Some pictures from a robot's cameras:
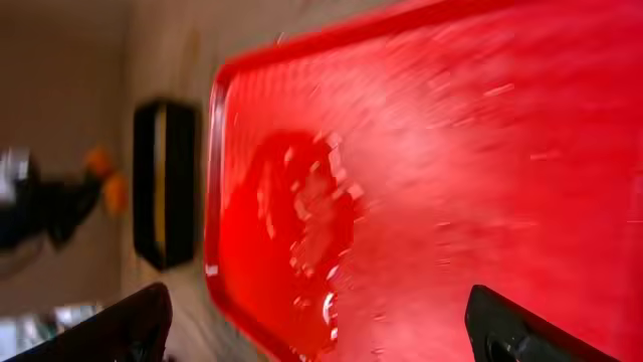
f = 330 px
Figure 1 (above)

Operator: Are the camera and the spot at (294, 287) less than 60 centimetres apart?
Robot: yes
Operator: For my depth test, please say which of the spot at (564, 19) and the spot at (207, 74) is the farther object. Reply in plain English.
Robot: The spot at (207, 74) is the more distant one.
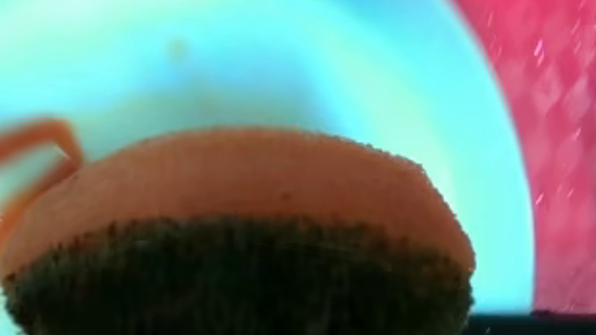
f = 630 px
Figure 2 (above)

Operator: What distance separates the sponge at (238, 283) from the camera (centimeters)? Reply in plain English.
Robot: That's 7.0 centimetres.
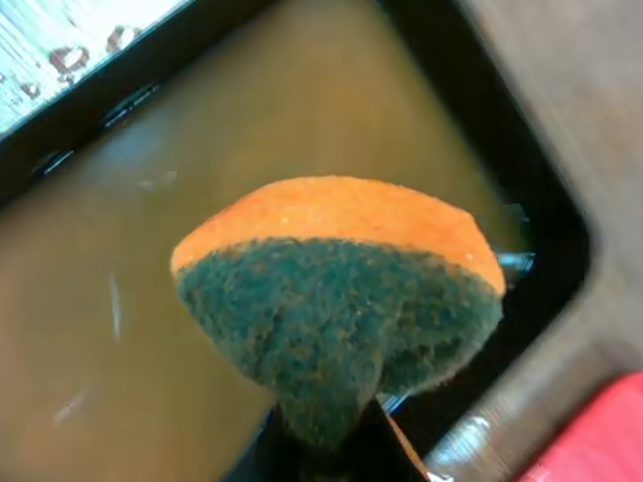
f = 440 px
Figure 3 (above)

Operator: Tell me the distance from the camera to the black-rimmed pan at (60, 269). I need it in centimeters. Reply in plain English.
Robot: It's about 16.3 centimetres away.
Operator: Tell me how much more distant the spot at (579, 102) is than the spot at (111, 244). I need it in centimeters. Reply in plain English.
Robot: Approximately 6.8 centimetres.
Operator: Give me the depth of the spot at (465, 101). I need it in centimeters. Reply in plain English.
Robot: Looks like 19.2 centimetres.
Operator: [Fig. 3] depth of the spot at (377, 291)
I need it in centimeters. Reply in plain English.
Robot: It's roughly 7.0 centimetres from the lens.
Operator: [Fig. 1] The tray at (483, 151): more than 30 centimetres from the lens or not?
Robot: no
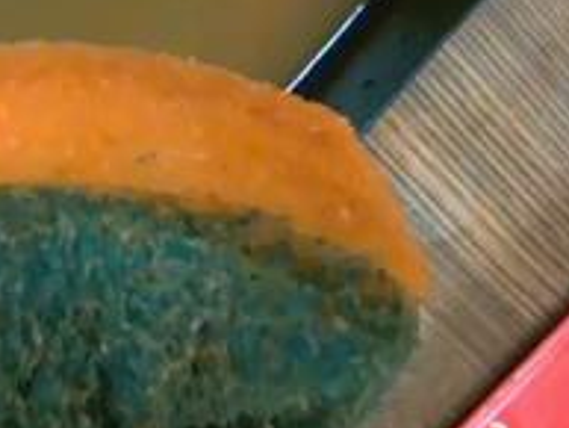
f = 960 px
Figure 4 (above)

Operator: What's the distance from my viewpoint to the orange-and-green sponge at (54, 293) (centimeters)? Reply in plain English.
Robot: Around 6.6 centimetres.
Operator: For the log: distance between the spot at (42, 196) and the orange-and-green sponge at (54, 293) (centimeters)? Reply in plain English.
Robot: I get 0.7 centimetres.
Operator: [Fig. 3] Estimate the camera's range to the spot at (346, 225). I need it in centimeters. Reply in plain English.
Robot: Looks like 7.3 centimetres.
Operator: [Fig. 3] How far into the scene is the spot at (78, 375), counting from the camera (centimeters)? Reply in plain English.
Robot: It's about 16.8 centimetres away.
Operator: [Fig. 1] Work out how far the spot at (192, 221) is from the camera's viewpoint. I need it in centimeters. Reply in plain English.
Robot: That's 49.3 centimetres.
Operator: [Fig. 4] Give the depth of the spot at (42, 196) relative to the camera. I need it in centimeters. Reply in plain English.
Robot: 6.3 centimetres, roughly.
